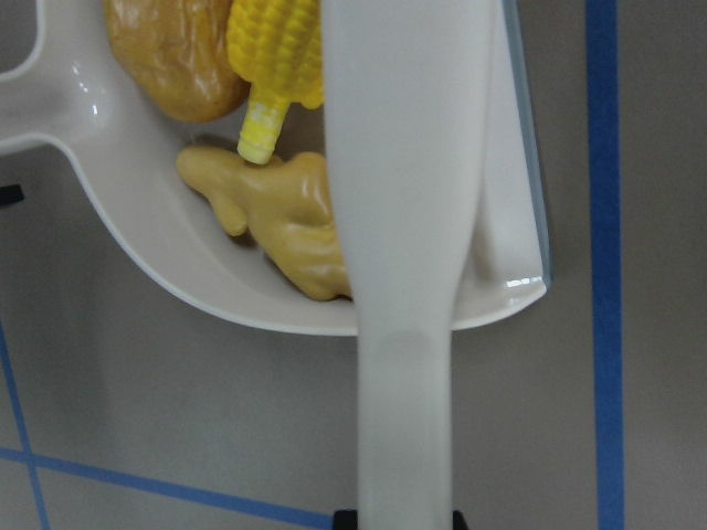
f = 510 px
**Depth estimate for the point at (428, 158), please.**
0.099 m

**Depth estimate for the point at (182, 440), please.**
0.293 m

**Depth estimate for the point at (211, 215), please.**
0.234 m

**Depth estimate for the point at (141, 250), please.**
0.209 m

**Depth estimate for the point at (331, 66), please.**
0.104 m

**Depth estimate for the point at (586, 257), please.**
0.186 m

